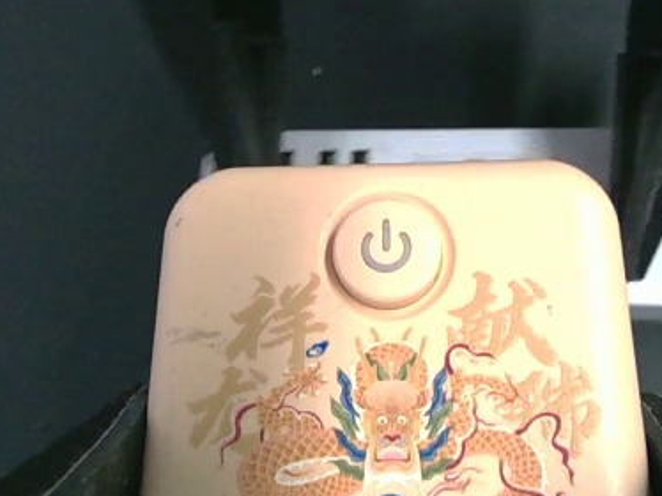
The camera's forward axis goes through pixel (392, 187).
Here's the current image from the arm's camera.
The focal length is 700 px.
Input: What translation vector, in centimetres, points from the camera to the power button? Axes: x right, y down, z forward.
Output: (-0.1, 0.7, 8.1)
